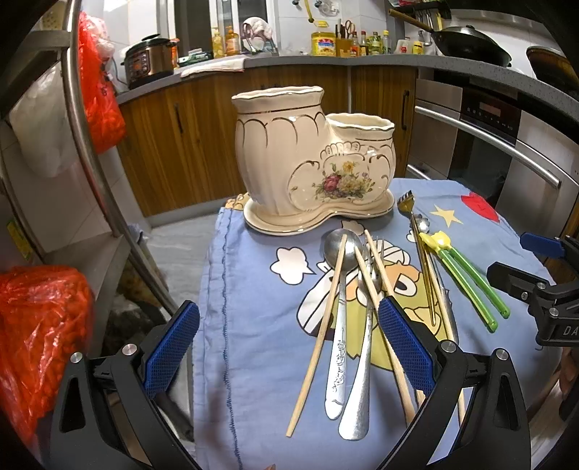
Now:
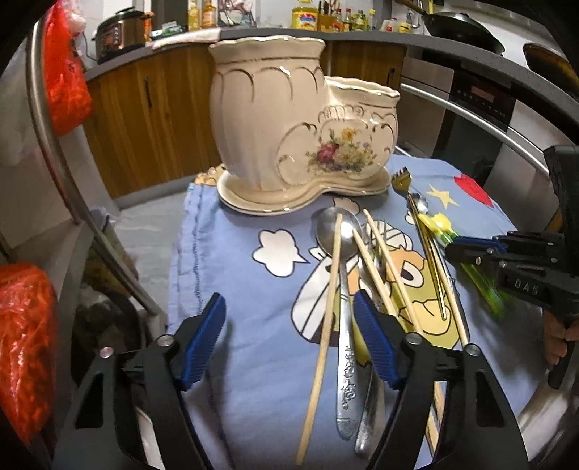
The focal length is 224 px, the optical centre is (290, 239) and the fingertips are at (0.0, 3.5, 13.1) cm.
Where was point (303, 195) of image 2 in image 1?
[314, 218]
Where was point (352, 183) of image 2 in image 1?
[356, 207]
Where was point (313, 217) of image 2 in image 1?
[322, 237]
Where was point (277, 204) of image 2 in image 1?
[292, 226]
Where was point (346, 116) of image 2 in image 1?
[345, 151]
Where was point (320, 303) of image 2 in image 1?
[321, 305]
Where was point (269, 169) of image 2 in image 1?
[283, 198]
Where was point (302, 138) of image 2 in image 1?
[308, 172]
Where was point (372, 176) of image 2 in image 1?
[374, 200]
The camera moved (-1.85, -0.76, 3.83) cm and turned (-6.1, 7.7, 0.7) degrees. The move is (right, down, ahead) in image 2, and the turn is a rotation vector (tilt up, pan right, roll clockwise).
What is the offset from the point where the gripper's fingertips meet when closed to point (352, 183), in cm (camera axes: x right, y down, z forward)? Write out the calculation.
Match in image 1: (356, 207)
Lens distortion: small
Without the rotation = (356, 207) rotated by (6.1, -7.7, -0.7) degrees = (325, 183)
Shift in x = 325 - 352 = -27 px
Pixels from centre = 325 - 290 = 35 px
Depth = (focal length * move right - pixels from centre * move ahead) / shift = (224 * (-1.85) - 35 * 3.83) / (-27) = (-414.4 - 134.05) / (-27) = -548.45 / (-27) = 20.3 cm
Right of the camera ~ 5.9 cm
Down from the camera ~ -5.3 cm
From the fingertips = (right, down, depth) - fingertips = (5.9, -5.3, 20.3) - (0.0, 3.5, 13.1) = (5.9, -8.8, 7.2) cm
Between the fingers? no
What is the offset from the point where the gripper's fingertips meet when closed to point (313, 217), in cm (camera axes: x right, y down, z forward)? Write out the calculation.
Match in image 1: (322, 237)
Lens distortion: small
Without the rotation = (322, 237) rotated by (6.1, -7.7, -0.7) degrees = (292, 213)
Shift in x = 292 - 313 = -21 px
Pixels from centre = 292 - 290 = 2 px
Depth = (focal length * move right - pixels from centre * move ahead) / shift = (224 * (-1.85) - 2 * 3.83) / (-21) = (-414.4 - 7.66) / (-21) = -422.06 / (-21) = 20.1 cm
Right of the camera = (x - centre x) * depth / focal length = (313 - 290) * 20.1 / 224 = 2.1 cm
Down from the camera = (y - centre y) * depth / focal length = (217 - 239) * 20.1 / 224 = -2.0 cm
From the fingertips = (right, down, depth) - fingertips = (2.1, -2.0, 20.1) - (0.0, 3.5, 13.1) = (2.1, -5.5, 7.0) cm
Between the fingers? no
